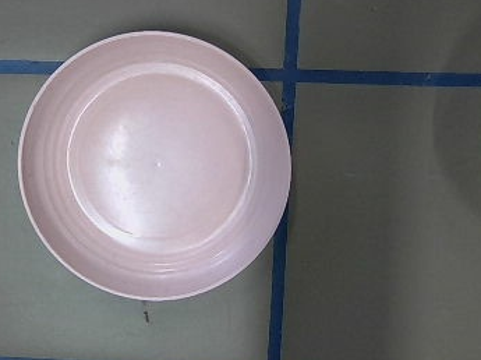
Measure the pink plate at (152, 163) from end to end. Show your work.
Real size: about 20.3 cm
Edge pixels: (18, 166), (290, 166)
Apparent size = 290 - 18 = 272 px
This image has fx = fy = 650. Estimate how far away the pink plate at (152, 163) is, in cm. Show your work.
Distance from the camera = focal length * real size / apparent size = 650 * 20.3 / 272 = 48.5 cm
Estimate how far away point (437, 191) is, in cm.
49.4
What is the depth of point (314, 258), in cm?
50.8
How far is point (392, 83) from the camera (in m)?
0.482
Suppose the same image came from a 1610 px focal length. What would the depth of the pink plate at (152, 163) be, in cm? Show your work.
Distance from the camera = focal length * real size / apparent size = 1610 * 20.3 / 272 = 120.2 cm
